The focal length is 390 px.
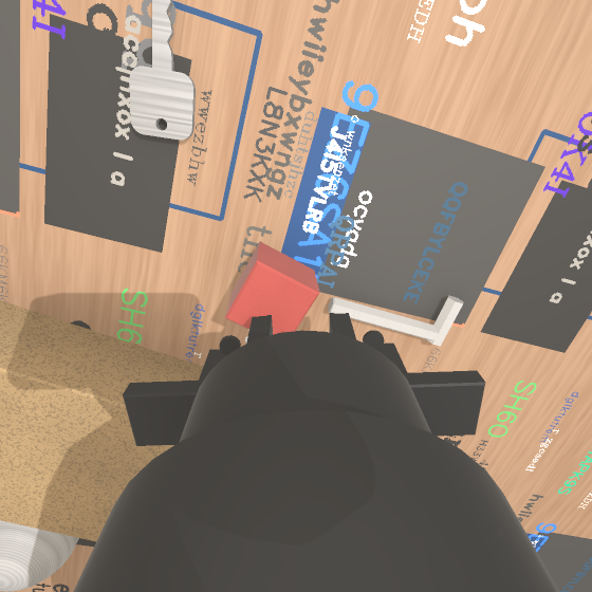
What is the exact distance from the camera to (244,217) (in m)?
0.156

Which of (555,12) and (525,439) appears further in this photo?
(525,439)

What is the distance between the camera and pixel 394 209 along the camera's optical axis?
0.157 meters

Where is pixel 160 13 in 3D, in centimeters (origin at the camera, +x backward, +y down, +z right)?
(-12.5, -9.2, -4.4)

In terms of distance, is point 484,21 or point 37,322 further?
point 37,322

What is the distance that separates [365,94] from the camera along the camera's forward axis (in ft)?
0.459

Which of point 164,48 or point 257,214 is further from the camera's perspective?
point 257,214

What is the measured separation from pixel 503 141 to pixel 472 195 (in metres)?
0.022

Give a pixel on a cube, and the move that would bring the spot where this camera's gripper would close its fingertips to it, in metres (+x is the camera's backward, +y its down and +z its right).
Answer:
(273, 291), offset (0.004, -0.013, -0.010)

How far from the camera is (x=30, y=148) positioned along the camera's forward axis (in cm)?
14.3

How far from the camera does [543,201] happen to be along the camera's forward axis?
0.159 meters

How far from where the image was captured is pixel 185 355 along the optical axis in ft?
0.595

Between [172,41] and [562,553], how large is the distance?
0.358 meters

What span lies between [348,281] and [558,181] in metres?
0.093

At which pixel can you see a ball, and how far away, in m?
(31,555), 0.173 m

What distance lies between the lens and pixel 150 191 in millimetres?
151

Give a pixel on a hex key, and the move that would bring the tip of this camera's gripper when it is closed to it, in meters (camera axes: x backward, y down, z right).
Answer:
[402,321], offset (-0.026, 0.001, 0.045)

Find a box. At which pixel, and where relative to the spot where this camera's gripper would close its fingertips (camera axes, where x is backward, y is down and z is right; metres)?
[70, 421], offset (0.000, 0.036, -0.087)

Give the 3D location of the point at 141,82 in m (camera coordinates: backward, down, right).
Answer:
(-0.133, -0.073, -0.053)

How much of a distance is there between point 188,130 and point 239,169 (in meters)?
0.022

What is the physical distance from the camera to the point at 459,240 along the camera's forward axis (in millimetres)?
164
